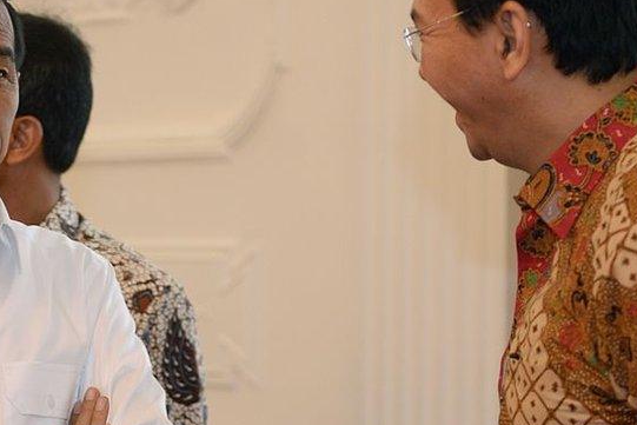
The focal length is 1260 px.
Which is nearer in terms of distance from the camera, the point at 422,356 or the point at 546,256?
the point at 546,256

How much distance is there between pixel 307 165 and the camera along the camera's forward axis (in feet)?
10.9

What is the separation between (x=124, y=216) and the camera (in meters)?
3.58

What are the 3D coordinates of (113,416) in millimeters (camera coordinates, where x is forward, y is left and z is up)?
(1723, 282, -280)

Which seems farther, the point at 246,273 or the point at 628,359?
the point at 246,273

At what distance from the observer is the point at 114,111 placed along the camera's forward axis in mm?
3614

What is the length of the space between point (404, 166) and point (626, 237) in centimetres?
182

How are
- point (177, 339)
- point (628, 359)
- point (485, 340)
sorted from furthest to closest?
point (485, 340) → point (177, 339) → point (628, 359)

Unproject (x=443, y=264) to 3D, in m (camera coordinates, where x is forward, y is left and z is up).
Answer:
(3.08, -0.30, -0.13)

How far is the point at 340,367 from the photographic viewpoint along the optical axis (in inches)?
128

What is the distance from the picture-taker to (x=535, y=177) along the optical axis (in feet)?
5.01

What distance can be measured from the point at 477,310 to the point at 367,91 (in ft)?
2.00

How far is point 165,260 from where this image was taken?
3.48m

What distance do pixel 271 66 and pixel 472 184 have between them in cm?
66

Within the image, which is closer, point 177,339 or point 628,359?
point 628,359

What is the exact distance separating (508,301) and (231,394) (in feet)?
2.72

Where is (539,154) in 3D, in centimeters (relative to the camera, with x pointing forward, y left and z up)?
(159, -28, 7)

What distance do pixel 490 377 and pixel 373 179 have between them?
1.86 ft

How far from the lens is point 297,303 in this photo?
3.31 metres

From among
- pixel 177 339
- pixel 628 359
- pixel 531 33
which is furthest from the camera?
pixel 177 339

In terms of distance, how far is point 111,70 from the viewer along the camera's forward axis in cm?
362

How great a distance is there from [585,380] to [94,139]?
2.45m

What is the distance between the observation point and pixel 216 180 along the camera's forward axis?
344cm
